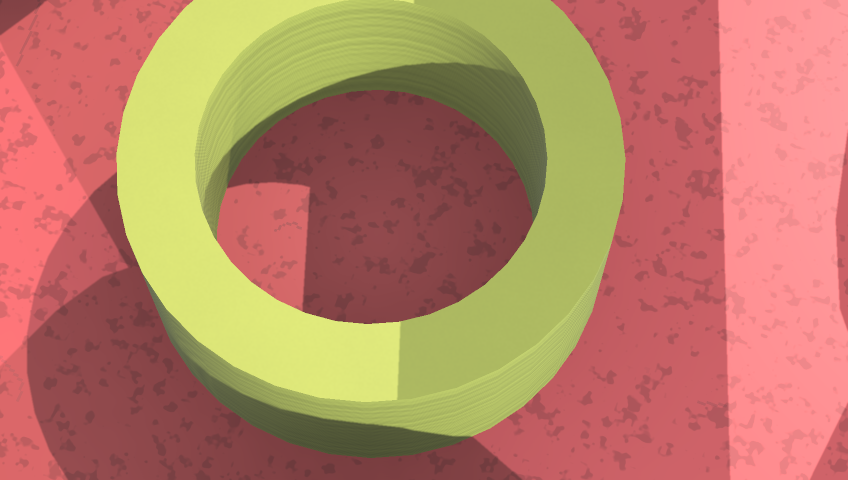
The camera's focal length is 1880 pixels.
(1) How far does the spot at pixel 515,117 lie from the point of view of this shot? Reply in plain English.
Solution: About 43.3 centimetres from the camera.
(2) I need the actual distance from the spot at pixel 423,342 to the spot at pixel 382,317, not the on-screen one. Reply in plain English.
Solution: That's roughly 5.3 centimetres.
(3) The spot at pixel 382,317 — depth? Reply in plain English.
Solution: Roughly 44.3 centimetres.
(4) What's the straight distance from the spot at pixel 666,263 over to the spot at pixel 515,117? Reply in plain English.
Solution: Estimated: 5.2 centimetres.
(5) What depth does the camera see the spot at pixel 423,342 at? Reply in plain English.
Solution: Maybe 39.0 centimetres.
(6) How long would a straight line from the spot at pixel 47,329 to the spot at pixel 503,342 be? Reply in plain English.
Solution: The distance is about 11.7 centimetres.
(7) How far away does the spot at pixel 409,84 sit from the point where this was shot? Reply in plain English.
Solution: Maybe 45.8 centimetres.
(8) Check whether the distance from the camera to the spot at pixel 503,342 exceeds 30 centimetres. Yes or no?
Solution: Yes
